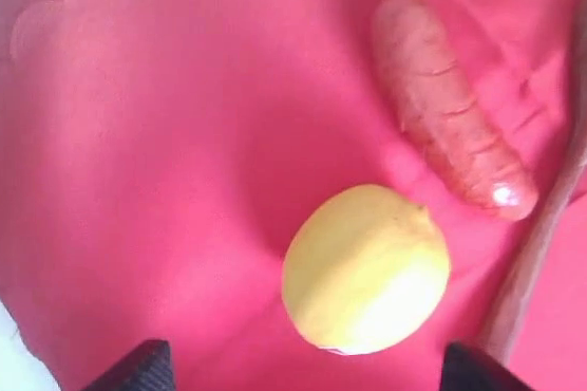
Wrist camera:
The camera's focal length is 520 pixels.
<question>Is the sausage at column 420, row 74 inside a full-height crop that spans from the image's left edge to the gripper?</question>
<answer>no</answer>
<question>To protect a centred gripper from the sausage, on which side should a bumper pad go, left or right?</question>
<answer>right</answer>
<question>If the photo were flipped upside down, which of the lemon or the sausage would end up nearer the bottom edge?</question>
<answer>the sausage</answer>
